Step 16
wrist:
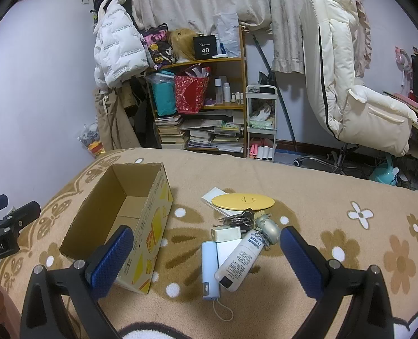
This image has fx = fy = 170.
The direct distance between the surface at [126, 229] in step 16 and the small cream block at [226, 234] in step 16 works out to 0.238 meters.
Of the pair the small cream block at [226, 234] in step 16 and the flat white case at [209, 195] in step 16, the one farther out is the flat white case.
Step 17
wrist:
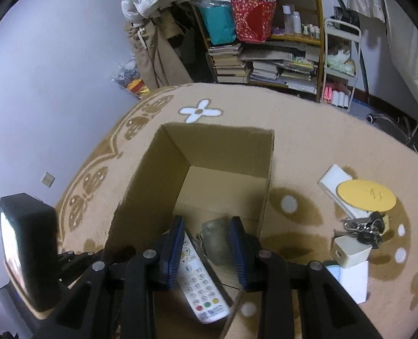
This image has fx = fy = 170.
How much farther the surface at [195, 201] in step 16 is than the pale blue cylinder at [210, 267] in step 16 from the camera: 0.156 meters.
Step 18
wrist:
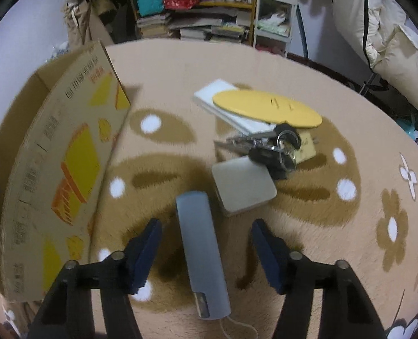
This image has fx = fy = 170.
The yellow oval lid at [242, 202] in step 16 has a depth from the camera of 0.377 meters.
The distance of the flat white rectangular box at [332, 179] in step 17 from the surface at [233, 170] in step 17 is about 0.162 meters.
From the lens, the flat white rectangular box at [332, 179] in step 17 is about 0.219 meters away.
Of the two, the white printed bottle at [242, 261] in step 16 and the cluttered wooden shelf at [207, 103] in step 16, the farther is the cluttered wooden shelf.
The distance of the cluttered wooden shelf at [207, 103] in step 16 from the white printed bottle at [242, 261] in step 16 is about 1.073 meters.
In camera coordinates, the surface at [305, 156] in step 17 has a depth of 0.267 meters.
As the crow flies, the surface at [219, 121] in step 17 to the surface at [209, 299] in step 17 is 0.324 meters.
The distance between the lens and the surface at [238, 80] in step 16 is 1.114 meters.
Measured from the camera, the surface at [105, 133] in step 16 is 1.159 meters away.
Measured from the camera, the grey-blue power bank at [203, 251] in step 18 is 0.122 meters away.
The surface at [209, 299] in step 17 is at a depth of 0.172 meters.
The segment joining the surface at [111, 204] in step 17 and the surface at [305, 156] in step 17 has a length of 0.385 meters.
